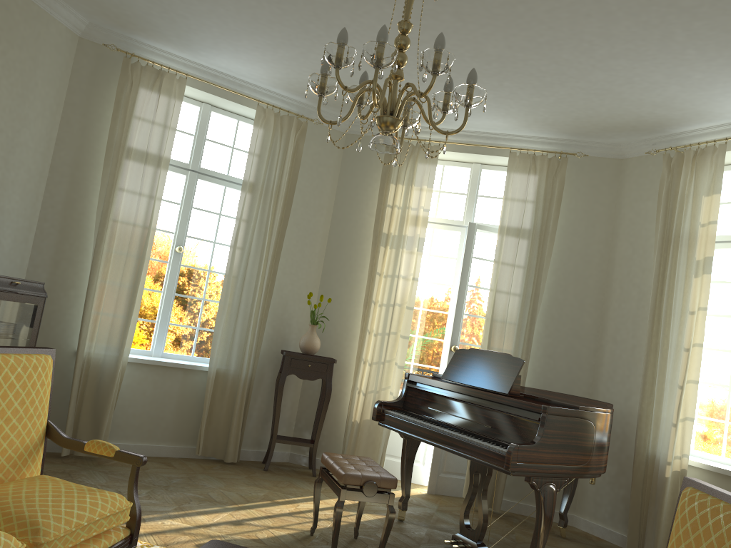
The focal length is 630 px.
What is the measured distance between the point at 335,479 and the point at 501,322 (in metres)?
2.56

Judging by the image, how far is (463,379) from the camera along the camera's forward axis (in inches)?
183

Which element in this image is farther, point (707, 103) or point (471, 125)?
point (471, 125)

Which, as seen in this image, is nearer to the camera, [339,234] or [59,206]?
[59,206]

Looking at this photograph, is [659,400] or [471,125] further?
[471,125]

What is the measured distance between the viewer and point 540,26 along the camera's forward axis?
4.20 meters

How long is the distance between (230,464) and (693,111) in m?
5.04

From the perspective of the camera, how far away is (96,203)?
5479 mm

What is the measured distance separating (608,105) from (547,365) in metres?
2.42

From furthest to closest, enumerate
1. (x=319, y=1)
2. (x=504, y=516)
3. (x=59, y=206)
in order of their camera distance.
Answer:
(x=504, y=516)
(x=59, y=206)
(x=319, y=1)

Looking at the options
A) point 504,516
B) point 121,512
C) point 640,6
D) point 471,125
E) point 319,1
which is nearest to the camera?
point 121,512

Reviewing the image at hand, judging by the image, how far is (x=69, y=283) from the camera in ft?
17.6

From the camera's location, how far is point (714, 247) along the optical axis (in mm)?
5502

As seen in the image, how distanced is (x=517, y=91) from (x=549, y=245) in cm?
153

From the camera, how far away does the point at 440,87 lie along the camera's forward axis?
5.45m

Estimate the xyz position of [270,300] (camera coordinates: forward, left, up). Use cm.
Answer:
(613, 92, -25)

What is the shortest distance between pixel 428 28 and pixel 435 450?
3.84 meters

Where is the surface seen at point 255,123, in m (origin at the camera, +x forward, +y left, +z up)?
(6.06, 1.06, 1.44)

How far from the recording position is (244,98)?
6183 mm

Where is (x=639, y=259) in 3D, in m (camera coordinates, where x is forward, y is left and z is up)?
(5.76, -2.50, 0.13)

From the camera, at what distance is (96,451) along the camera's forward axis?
2.84 meters

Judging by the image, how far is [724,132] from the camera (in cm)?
525

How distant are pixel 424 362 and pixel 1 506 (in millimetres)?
4732
